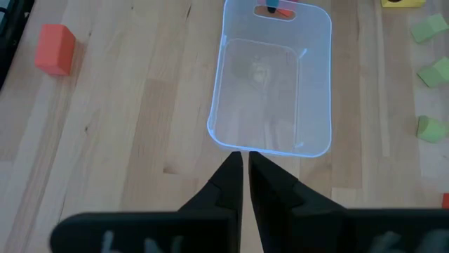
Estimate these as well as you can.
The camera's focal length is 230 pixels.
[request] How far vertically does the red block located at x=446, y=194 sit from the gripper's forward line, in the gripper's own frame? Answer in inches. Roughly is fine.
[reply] 6 inches down
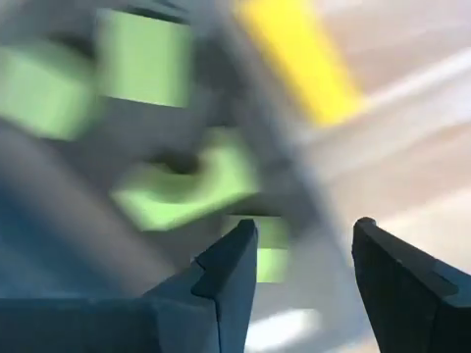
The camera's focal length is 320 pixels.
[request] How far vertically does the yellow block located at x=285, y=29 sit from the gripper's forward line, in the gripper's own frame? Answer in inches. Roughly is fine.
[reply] 3 inches up
